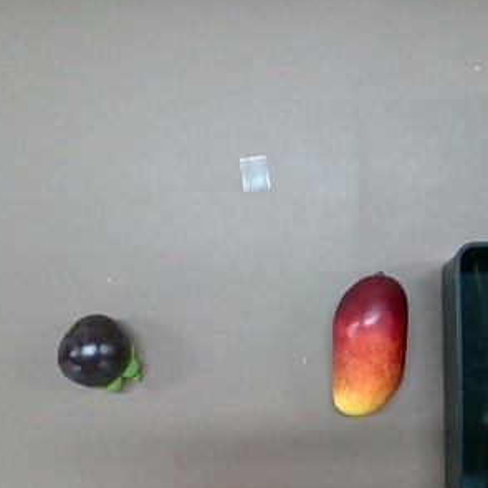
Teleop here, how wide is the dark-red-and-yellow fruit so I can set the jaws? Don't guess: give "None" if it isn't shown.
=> 6.0 centimeters.
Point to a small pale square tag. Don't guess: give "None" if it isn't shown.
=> [257, 172]
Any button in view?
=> Nope.
